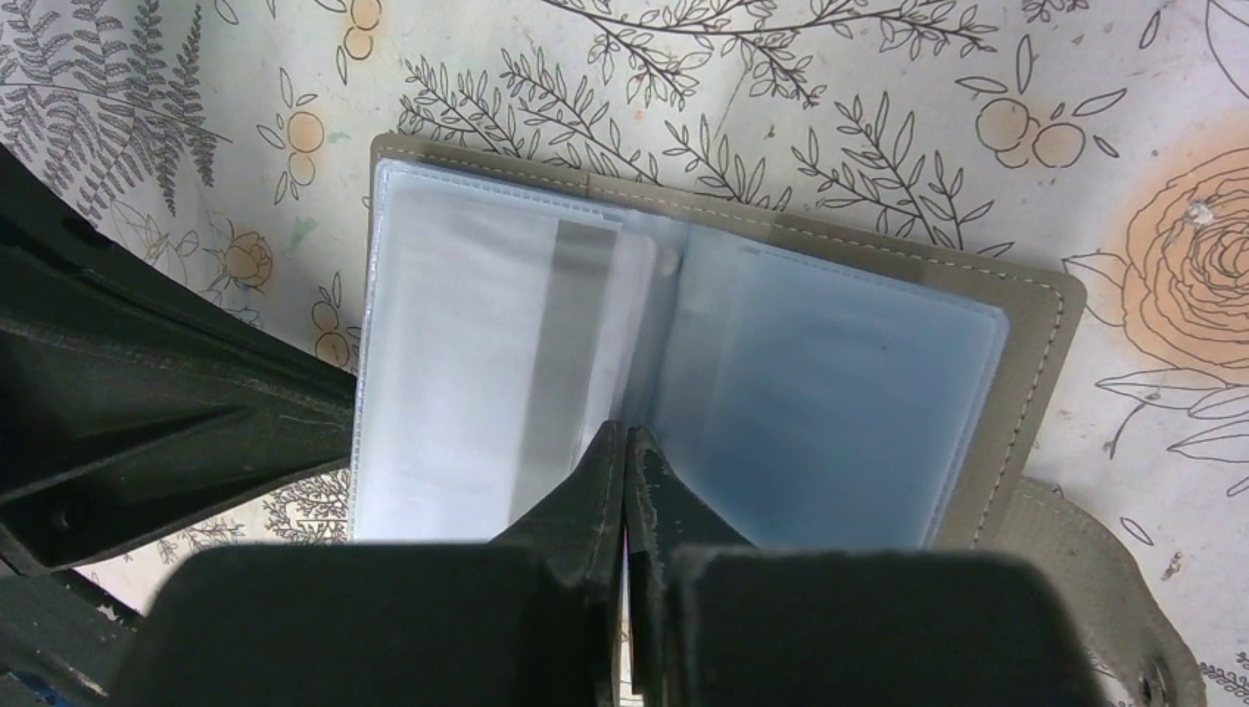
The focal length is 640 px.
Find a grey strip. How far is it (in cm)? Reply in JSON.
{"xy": [583, 242], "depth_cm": 14.0}
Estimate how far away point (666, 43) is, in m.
0.137
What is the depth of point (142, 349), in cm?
13.0
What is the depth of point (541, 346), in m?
0.147
